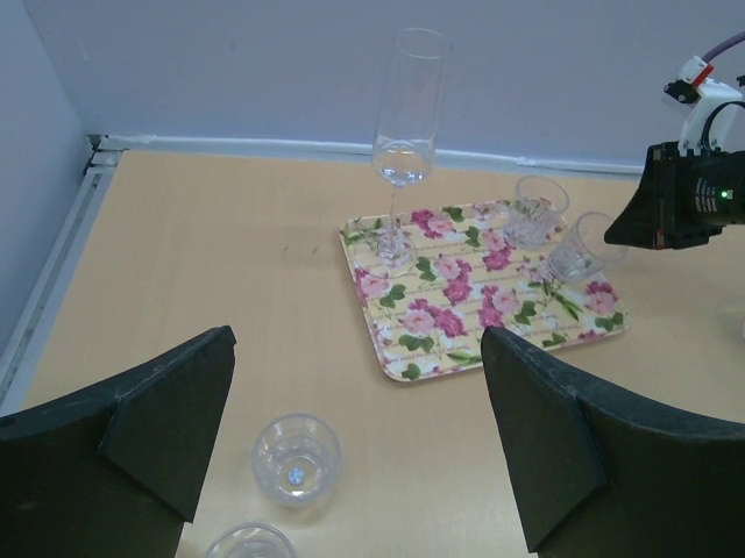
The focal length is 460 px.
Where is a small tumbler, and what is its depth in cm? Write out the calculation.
Pixel: (583, 252)
Edge pixels: (571, 227), (595, 272)
Apparent size = sqrt((595 - 571)^2 + (272 - 227)^2) = 51 px
Physical size: about 6.2 cm
Distance from the camera = focal length * physical size / apparent size = 460 * 6.2 / 51 = 55.9 cm
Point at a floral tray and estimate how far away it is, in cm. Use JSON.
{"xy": [469, 281], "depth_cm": 52.5}
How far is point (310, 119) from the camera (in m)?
0.62
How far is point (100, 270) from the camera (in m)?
0.48
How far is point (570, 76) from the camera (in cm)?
58.8
